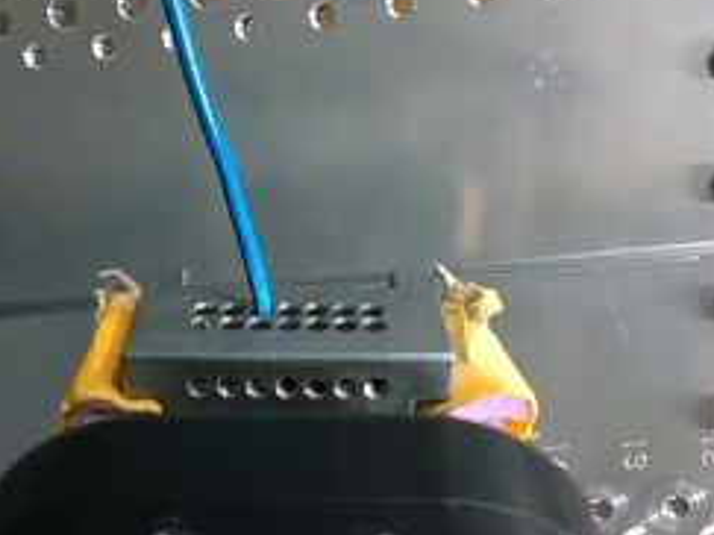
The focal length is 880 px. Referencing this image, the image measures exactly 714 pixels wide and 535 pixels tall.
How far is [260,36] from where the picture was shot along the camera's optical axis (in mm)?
230

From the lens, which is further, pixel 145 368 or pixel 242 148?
pixel 242 148

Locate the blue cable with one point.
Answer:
[210,113]

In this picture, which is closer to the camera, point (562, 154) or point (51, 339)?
point (562, 154)

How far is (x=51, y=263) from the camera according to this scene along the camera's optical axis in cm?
24.9

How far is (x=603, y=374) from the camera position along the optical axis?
241 millimetres

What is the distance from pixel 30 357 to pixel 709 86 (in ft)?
0.652

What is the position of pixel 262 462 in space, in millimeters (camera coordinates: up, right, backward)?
(-18, -9, -80)

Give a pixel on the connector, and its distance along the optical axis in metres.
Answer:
(277, 348), 0.111 metres

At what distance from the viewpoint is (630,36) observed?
0.729ft

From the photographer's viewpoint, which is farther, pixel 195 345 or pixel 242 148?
pixel 242 148

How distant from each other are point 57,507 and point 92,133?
0.181 meters

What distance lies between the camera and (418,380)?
0.112 metres

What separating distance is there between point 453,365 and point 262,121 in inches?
5.45

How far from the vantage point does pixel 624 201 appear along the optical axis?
23.1cm

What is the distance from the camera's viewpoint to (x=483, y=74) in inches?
8.94

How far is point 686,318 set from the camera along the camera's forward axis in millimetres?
236

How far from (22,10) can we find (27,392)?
0.363ft

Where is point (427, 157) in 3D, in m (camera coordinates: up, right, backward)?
(0.029, 0.018, -0.233)
